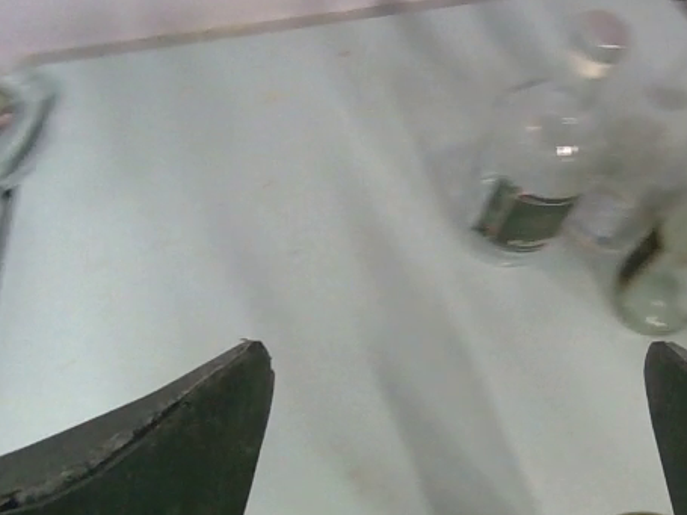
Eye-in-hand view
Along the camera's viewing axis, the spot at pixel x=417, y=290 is 54 cm out.
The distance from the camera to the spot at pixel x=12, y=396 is 48 cm.
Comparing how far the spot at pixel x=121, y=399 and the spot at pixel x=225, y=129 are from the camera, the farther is the spot at pixel x=225, y=129.
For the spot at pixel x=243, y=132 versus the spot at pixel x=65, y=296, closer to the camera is the spot at pixel x=65, y=296.
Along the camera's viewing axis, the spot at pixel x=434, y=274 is 55 cm out.
